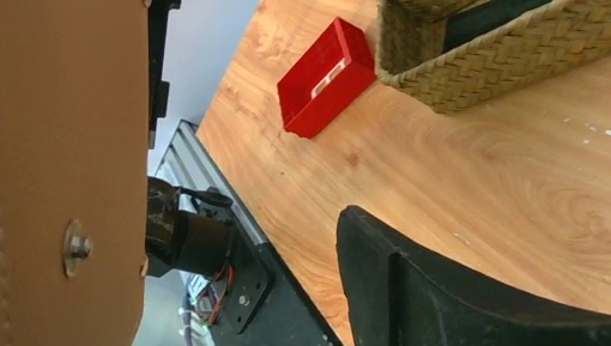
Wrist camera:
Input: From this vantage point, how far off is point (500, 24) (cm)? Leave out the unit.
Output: 36.3
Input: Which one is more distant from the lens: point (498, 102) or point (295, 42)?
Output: point (295, 42)
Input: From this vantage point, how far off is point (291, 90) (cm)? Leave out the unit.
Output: 51.4
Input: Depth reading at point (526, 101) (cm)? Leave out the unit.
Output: 33.8
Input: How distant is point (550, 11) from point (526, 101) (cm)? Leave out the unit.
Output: 7.6
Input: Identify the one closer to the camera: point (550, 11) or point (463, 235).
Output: point (550, 11)
